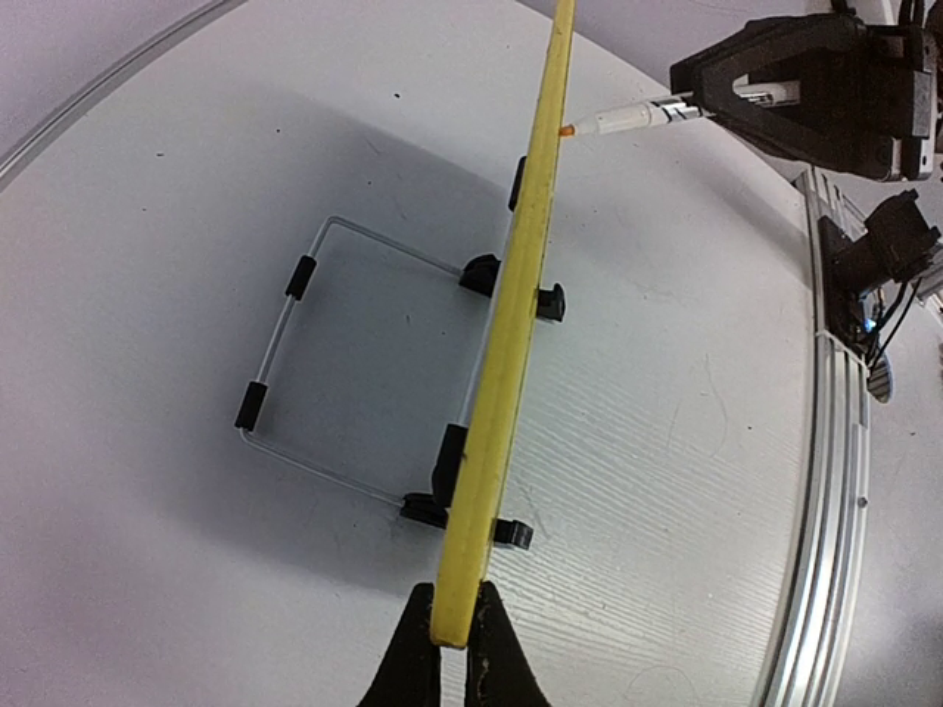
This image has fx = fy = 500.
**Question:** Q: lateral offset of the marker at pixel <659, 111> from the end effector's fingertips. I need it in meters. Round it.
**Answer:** About 0.07 m to the right, I think.

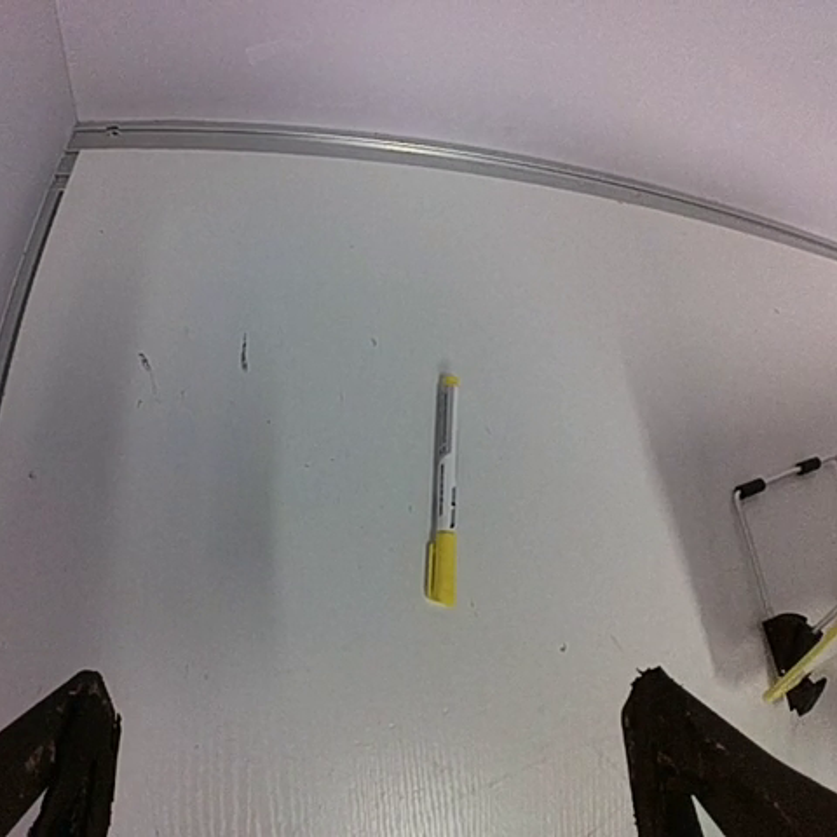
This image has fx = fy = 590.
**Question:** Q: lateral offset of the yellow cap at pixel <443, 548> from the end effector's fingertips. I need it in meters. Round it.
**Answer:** About 0.04 m to the right, I think.

